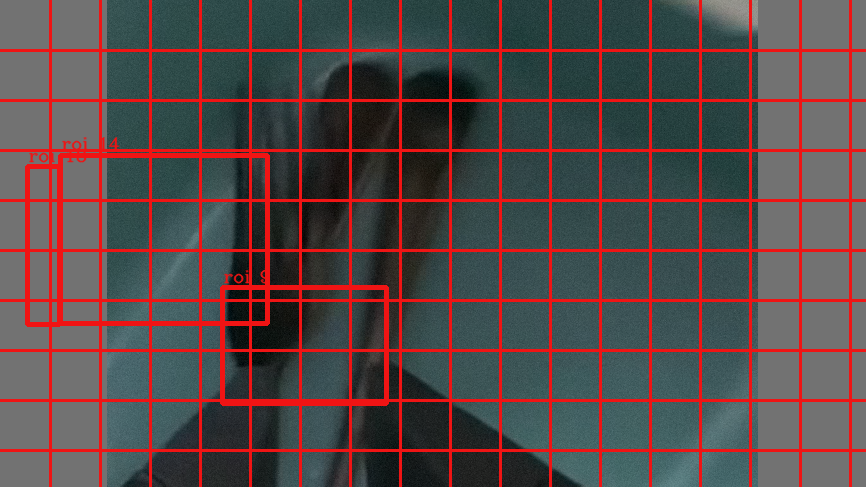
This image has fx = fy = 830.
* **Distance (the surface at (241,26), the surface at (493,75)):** 54 millimetres
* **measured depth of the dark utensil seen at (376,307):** 176 millimetres
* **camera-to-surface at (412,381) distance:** 101 millimetres
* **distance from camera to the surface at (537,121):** 180 millimetres
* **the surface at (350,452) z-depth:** 173 millimetres
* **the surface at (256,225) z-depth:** 177 millimetres
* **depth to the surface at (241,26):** 171 millimetres
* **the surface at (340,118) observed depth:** 178 millimetres
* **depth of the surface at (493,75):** 182 millimetres
